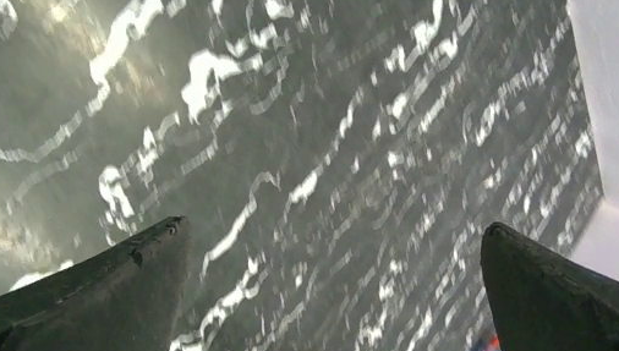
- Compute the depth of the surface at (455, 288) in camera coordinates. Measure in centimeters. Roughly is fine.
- 65 centimeters
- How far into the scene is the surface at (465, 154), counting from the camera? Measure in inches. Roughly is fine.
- 21 inches
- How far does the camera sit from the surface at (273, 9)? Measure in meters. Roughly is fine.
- 0.32 meters
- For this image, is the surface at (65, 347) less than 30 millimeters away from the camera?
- nope
